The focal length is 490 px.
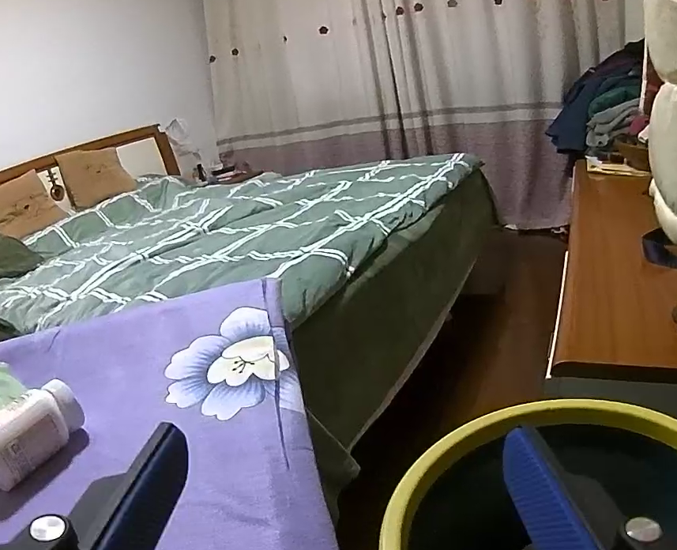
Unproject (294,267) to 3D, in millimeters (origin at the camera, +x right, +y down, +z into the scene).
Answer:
(-93, -16, 1018)

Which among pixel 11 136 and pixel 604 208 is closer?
pixel 604 208

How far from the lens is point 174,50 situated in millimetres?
3102

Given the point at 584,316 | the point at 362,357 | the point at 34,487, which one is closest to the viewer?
the point at 34,487

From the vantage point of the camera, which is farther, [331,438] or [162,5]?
[162,5]

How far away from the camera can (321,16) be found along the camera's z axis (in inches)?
113.77

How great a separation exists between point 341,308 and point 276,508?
77.6 cm

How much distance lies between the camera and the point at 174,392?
334mm

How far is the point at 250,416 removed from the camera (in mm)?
290

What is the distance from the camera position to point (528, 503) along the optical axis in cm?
9.3

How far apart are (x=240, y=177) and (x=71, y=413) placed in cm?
313.4

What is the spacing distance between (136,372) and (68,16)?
2.990 metres

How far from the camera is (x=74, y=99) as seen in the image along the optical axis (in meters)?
2.476

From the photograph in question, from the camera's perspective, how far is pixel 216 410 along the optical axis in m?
0.303

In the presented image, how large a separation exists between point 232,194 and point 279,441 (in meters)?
2.105

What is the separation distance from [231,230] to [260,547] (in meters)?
1.405

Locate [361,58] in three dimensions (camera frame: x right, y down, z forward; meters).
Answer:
(0.142, -1.387, 2.885)

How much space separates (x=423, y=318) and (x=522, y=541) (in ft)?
3.296

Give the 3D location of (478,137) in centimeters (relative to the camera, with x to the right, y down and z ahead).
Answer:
(81.6, -81.8, 269.9)

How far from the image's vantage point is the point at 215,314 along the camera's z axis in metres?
0.420

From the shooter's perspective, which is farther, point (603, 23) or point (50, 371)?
point (603, 23)

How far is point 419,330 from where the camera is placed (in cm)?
131.7

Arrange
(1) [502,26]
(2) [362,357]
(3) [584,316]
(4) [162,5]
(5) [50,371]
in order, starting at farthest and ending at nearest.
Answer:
(4) [162,5] > (1) [502,26] > (2) [362,357] > (3) [584,316] > (5) [50,371]
